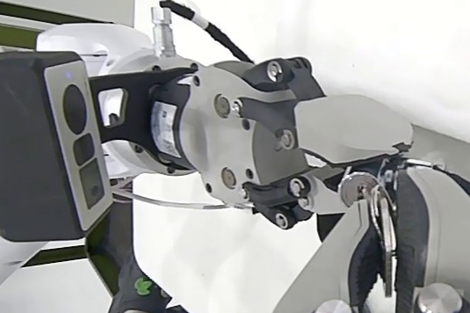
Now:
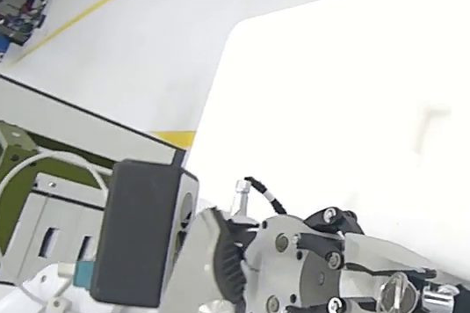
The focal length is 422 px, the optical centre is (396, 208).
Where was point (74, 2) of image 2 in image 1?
out of view
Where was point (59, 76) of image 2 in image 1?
out of view
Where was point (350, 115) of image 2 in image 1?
out of view
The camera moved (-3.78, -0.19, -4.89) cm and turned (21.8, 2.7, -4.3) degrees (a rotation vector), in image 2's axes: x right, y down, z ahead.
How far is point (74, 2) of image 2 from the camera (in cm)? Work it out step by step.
Match in image 1: out of view, so can't triangulate
Depth ≈ 475.4 cm
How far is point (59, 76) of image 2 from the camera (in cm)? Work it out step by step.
Match in image 1: out of view, so can't triangulate
Depth ≈ 429.9 cm
